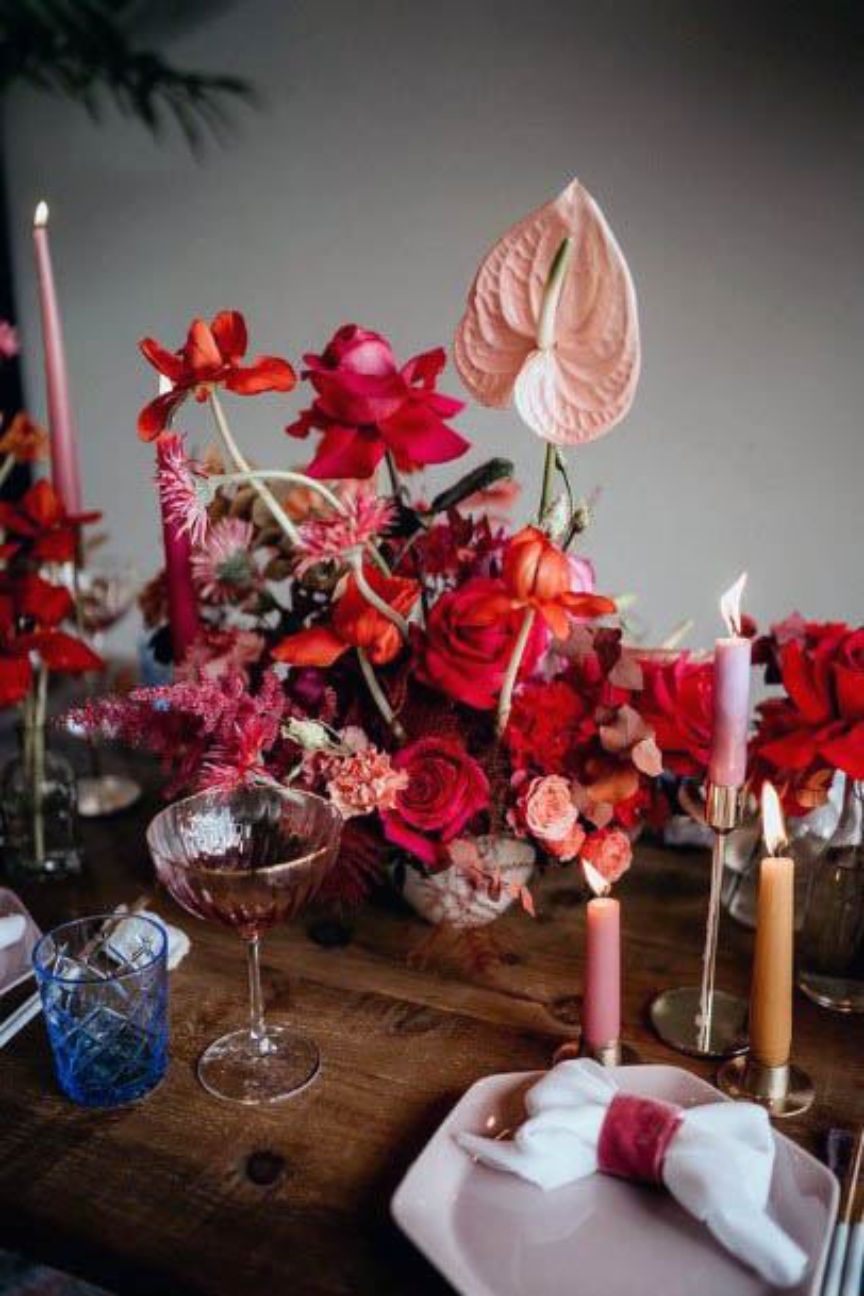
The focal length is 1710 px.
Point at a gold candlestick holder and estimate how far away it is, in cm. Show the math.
Location: (705, 1003)
Edge pixels: (699, 1056), (724, 786)
Span in the image = √((724 − 699)² + (1056 − 786)²) = 271 px
Real span ≈ 16.7 cm
Distance from the camera = focal length × real span ÷ span in the image = 1710 × 16.7 ÷ 271 = 105.4 cm
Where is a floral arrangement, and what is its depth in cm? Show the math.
Location: (420, 590)
Edge pixels: (445, 909), (490, 252)
Span in the image = √((490 − 445)² + (909 − 252)²) = 659 px
Real span ≈ 40.0 cm
Distance from the camera = focal length × real span ÷ span in the image = 1710 × 40.0 ÷ 659 = 103.8 cm
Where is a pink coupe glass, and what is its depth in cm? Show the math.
Location: (250, 896)
Edge pixels: (241, 790), (262, 1101)
Span in the image = √((262 − 241)² + (1101 − 790)²) = 312 px
Real span ≈ 18.6 cm
Distance from the camera = focal length × real span ÷ span in the image = 1710 × 18.6 ÷ 312 = 101.9 cm
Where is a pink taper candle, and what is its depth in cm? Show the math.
Location: (56, 373)
Edge pixels: (39, 205), (71, 511)
Span in the image = √((71 − 39)² + (511 − 205)²) = 308 px
Real span ≈ 22.8 cm
Distance from the camera = focal length × real span ÷ span in the image = 1710 × 22.8 ÷ 308 = 126.6 cm
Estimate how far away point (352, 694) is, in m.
1.10
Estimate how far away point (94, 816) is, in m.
1.36
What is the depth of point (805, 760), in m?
1.03
